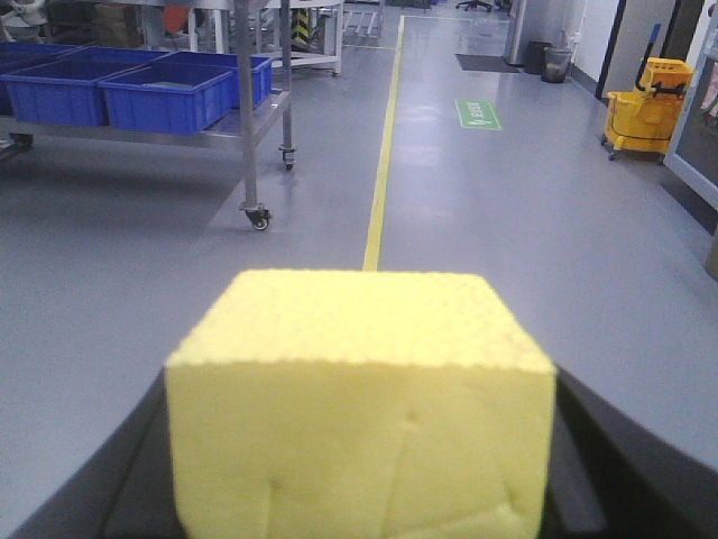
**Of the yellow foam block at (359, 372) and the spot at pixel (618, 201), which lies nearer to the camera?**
the yellow foam block at (359, 372)

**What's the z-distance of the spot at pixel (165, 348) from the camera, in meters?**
1.579 meters

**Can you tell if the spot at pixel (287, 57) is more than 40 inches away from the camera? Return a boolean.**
true

